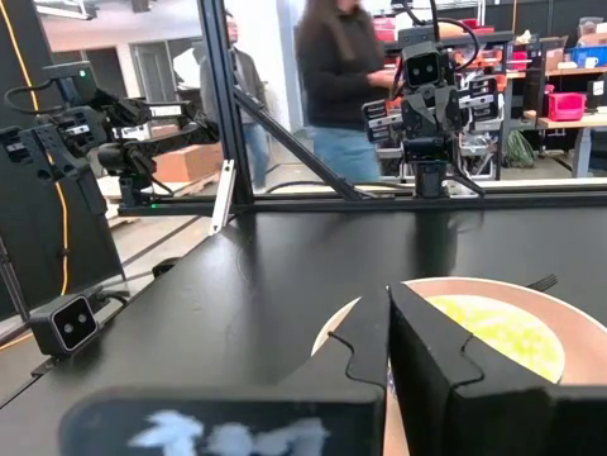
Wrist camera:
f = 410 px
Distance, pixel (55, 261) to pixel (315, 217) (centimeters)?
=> Straight line: 212.9 cm.
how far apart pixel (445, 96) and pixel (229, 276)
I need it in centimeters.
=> 37.2 cm
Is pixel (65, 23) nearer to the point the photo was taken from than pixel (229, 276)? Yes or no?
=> no
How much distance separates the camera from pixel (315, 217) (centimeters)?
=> That's 73.3 cm.
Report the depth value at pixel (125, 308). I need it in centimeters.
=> Its depth is about 49.7 cm.
